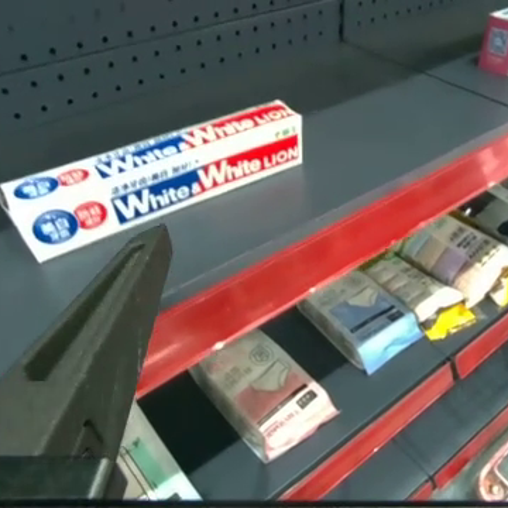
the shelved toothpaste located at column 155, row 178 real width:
51 millimeters.
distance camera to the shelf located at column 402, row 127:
405 millimeters.
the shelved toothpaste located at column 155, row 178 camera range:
298 millimeters.
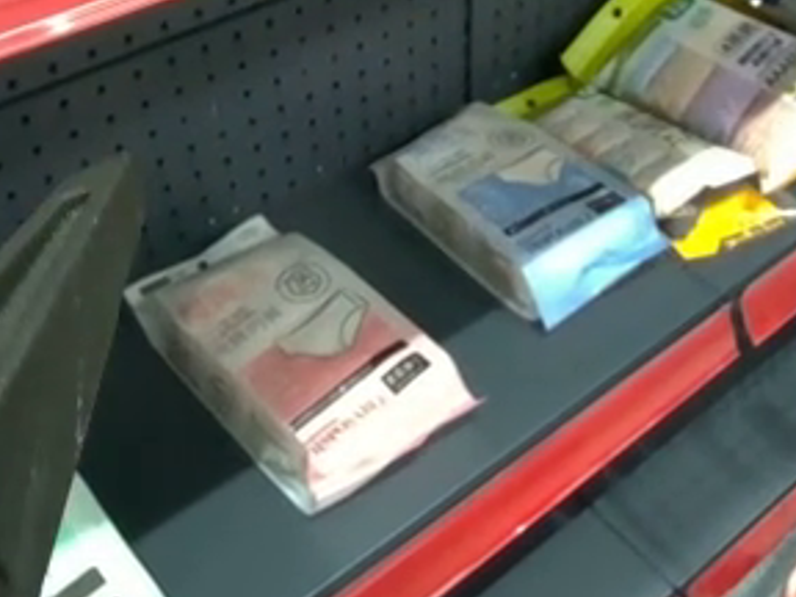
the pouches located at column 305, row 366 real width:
120 millimeters.
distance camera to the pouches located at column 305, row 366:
522 millimeters.
